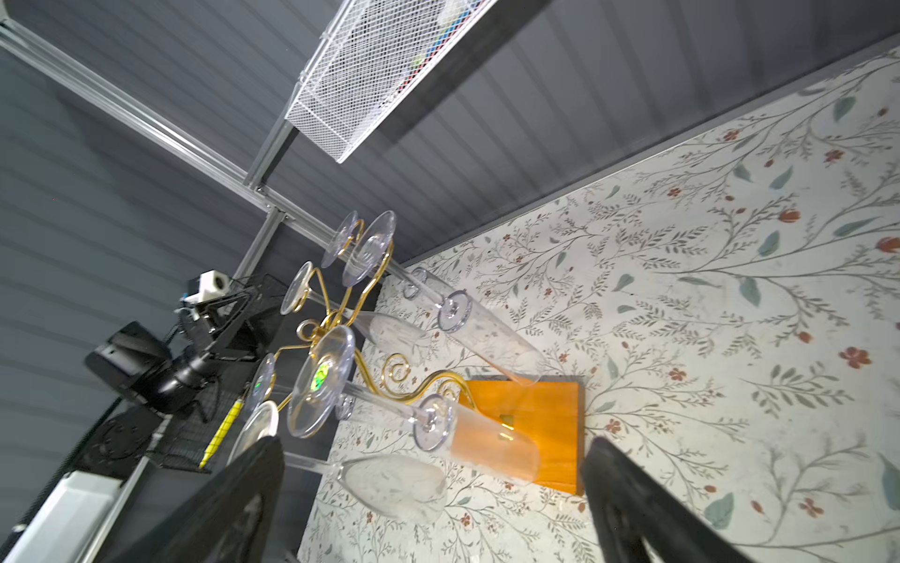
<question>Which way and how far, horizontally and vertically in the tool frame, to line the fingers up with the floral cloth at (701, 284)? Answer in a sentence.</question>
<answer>The gripper should go 12.8 inches to the right and 3.6 inches down.</answer>
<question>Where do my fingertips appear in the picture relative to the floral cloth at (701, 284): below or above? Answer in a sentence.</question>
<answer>In the picture, the fingertips are below the floral cloth at (701, 284).</answer>
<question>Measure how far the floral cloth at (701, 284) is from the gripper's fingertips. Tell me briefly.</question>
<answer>Around 17.0 inches, I'd say.</answer>
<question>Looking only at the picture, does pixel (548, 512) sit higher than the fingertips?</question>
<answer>No.</answer>
